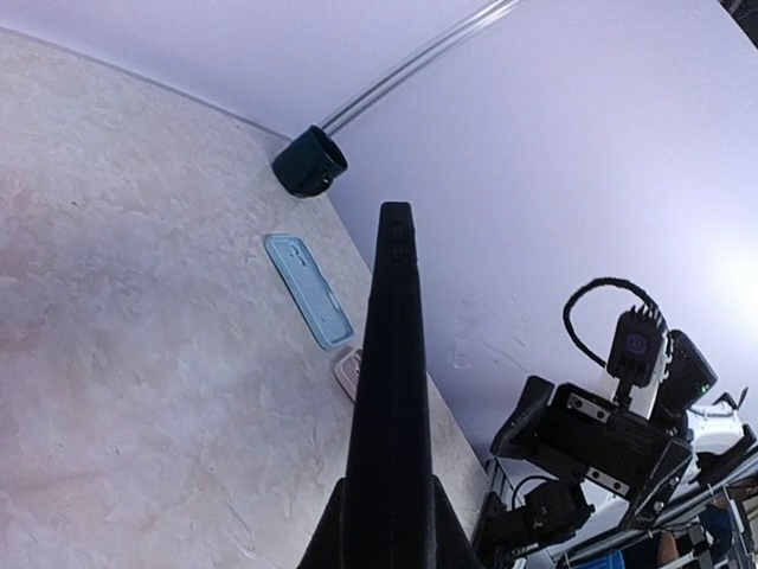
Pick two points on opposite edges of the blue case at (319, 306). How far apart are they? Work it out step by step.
Actual span ≈ 15.5 cm
Edge pixels: (279, 235), (341, 345)
Apparent span = √((341 - 279)² + (345 - 235)²) = 126 px
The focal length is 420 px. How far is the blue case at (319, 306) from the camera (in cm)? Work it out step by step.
Distance = focal length · actual span / apparent span = 420 · 15.5 / 126 = 51.7 cm
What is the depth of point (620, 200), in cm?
63.4
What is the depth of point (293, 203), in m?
0.611
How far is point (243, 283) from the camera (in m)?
0.405
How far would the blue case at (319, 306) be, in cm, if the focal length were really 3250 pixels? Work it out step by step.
Distance = focal length · actual span / apparent span = 3250 · 15.5 / 126 = 399.8 cm
